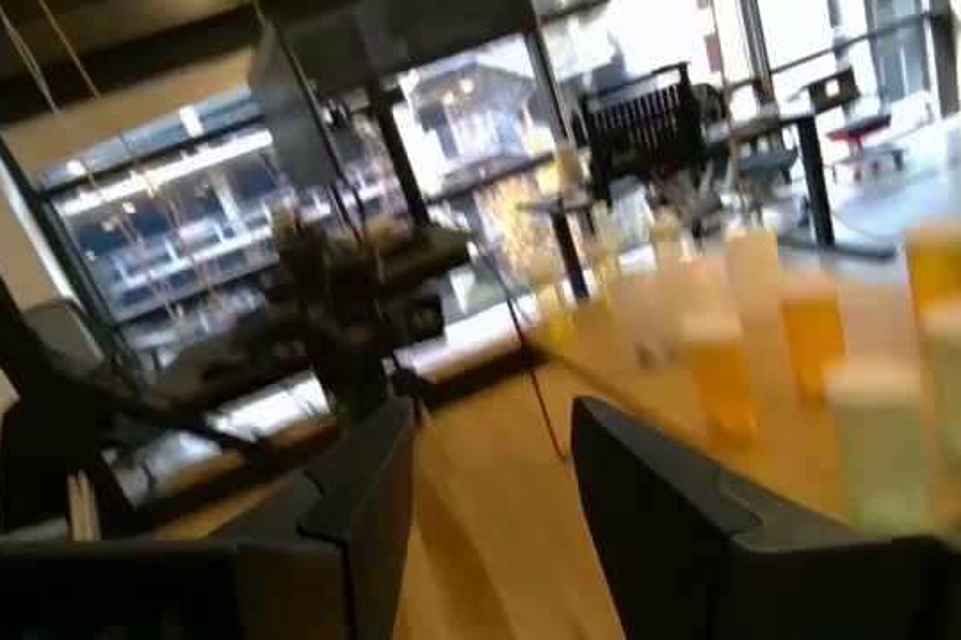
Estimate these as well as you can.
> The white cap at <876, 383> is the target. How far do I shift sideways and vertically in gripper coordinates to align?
0.129 m to the right, 0.029 m down
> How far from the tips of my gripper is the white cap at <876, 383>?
approx. 0.151 m
